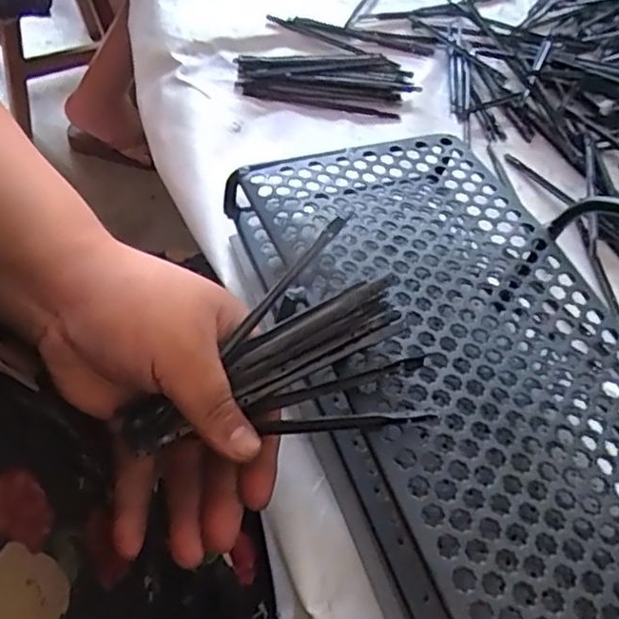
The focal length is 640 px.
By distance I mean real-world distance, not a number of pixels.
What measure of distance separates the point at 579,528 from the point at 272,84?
0.414m

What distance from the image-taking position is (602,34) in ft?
2.002

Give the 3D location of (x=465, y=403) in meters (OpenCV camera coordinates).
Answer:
(0.067, 0.040, 0.280)

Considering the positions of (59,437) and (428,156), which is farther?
(428,156)

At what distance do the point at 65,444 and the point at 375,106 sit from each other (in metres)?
0.372

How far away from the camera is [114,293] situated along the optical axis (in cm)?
26.7

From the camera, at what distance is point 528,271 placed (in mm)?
333

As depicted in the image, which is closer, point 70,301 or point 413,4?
point 70,301

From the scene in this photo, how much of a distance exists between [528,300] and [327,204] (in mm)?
113

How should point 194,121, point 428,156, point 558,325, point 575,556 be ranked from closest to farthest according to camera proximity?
point 575,556, point 558,325, point 428,156, point 194,121

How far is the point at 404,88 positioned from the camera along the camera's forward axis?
0.541m

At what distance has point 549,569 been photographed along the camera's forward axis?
0.243 m

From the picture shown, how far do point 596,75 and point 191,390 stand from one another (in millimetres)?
482

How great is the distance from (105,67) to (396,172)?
0.871m

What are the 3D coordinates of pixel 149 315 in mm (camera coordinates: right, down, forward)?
(-66, 2, 261)

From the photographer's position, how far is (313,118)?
1.713ft

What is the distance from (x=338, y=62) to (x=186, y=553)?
1.410 feet

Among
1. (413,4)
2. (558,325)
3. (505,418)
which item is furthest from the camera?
(413,4)

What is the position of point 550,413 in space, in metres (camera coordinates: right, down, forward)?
(0.104, 0.045, 0.282)

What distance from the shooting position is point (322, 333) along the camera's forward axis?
0.285 meters

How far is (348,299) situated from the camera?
282 millimetres

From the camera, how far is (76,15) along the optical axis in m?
1.325

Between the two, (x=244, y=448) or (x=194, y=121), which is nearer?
(x=244, y=448)
